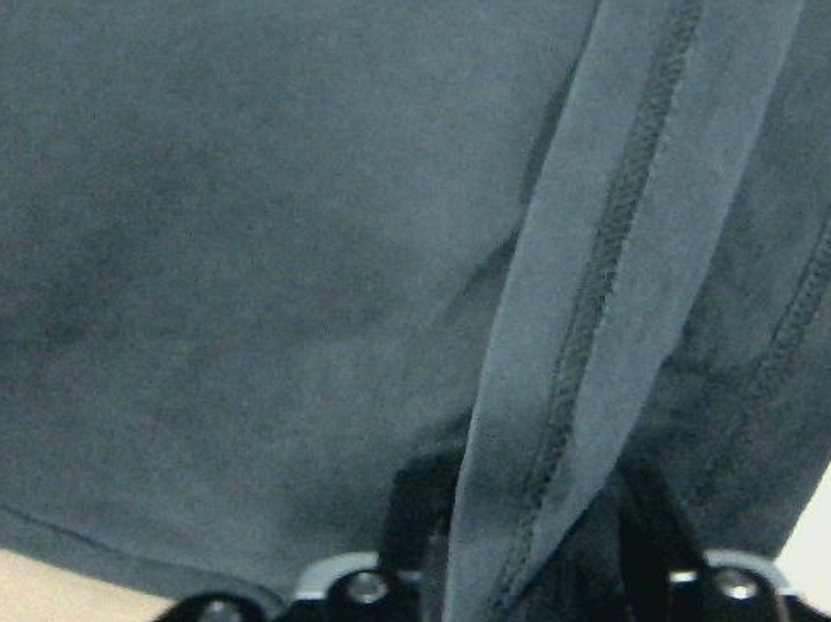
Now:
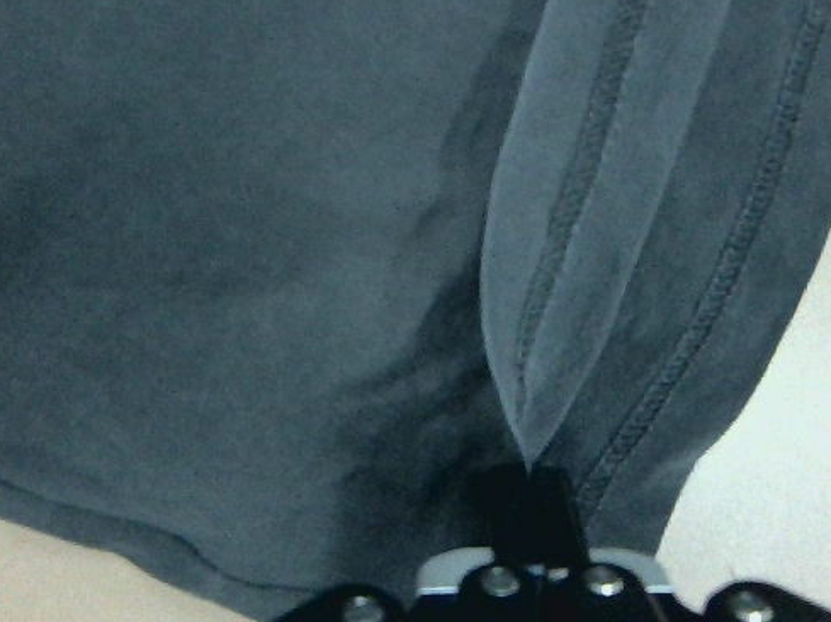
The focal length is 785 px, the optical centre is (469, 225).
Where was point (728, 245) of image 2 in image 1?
[808, 271]
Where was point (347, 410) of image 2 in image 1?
[422, 454]
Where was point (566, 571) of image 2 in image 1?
on the gripper
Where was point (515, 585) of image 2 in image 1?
on the gripper
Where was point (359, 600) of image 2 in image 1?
on the gripper
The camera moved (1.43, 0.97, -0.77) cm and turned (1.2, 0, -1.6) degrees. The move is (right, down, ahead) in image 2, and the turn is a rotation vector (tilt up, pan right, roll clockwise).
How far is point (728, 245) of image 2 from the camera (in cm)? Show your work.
Same point in image 1: (808, 271)
Lens distortion: small
Without the rotation = (808, 271) rotated by (-1.2, 0, 1.6) degrees = (807, 297)
Shift in x = 807 − 728 = 79 px
Pixels from centre = 807 − 469 = 338 px
Depth = (focal length × move right − pixels from centre × move ahead) ÷ shift = (785 × 1.43 − 338 × (-0.77)) ÷ 79 = (1122.55 − (-260.26)) ÷ 79 = 1382.81 ÷ 79 = 17.5 cm
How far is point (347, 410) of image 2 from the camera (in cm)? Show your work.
Same point in image 1: (422, 454)
Lens distortion: small
Without the rotation = (422, 454) rotated by (-1.2, 0, 1.6) degrees = (415, 471)
Shift in x = 415 − 347 = 68 px
Pixels from centre = 415 − 469 = -54 px
Depth = (focal length × move right − pixels from centre × move ahead) ÷ shift = (785 × 1.43 − (-54) × (-0.77)) ÷ 68 = (1122.55 − 41.58) ÷ 68 = 1080.97 ÷ 68 = 15.9 cm
